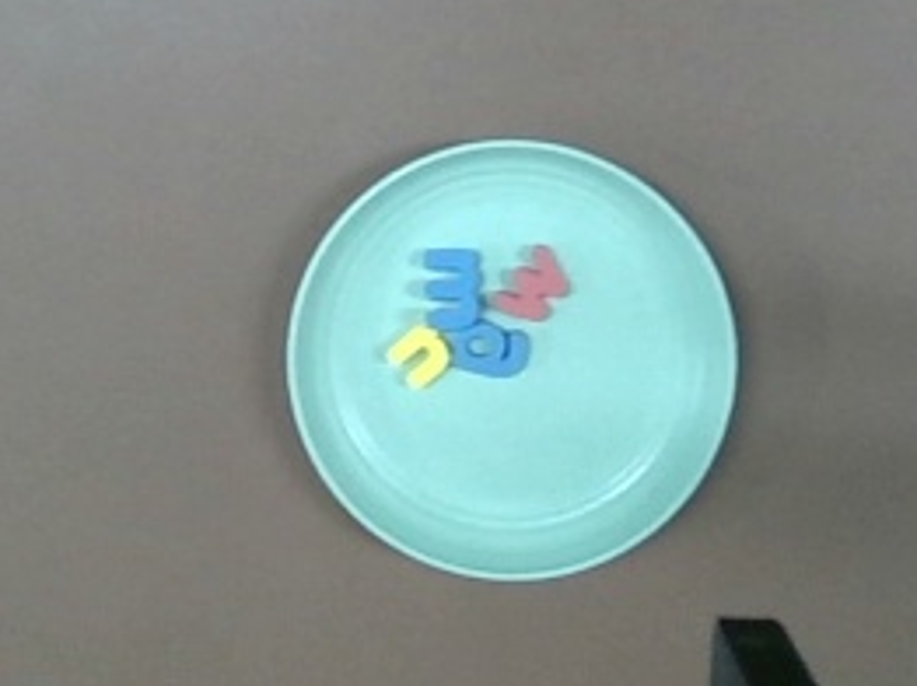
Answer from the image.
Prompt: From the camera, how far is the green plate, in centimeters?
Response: 62.6 centimetres.

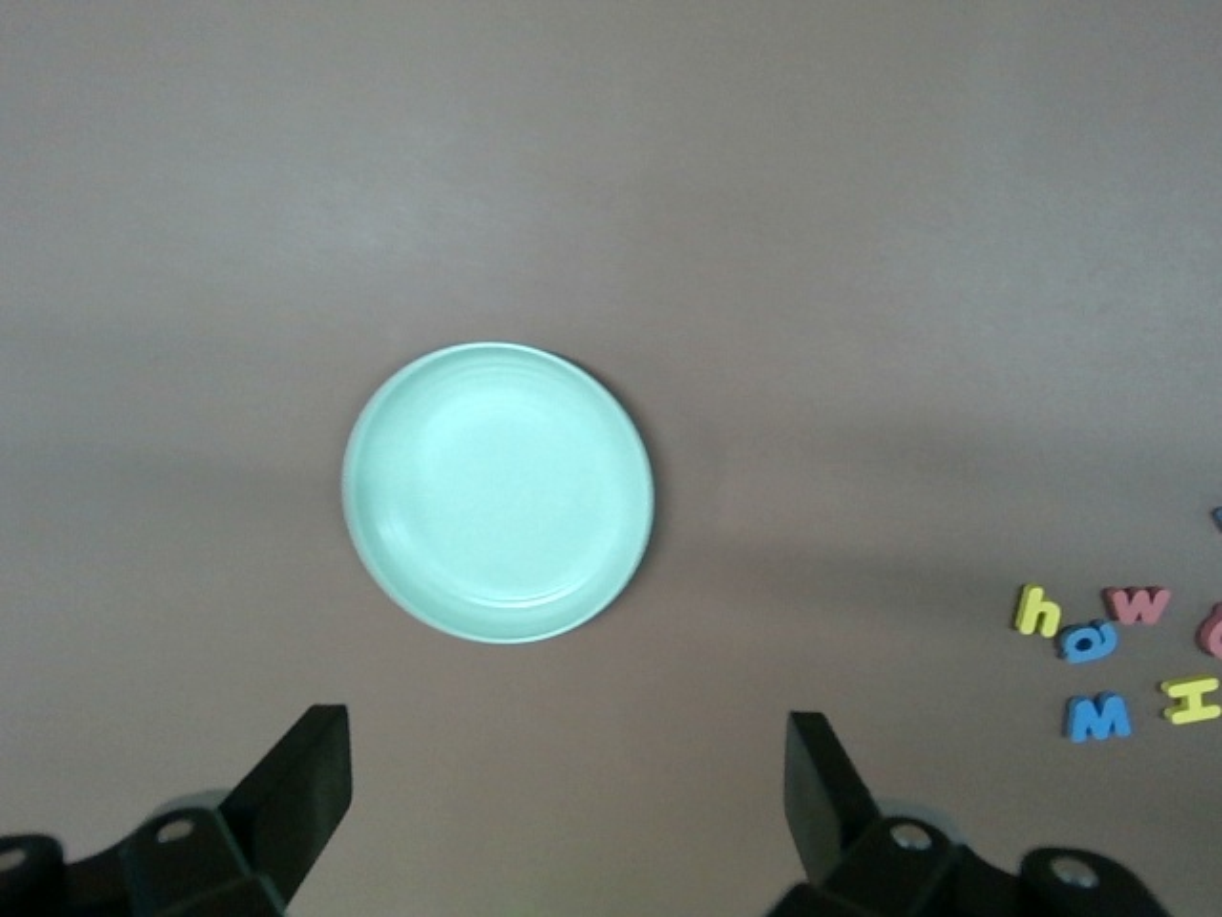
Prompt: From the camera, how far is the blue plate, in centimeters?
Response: 49.6 centimetres.

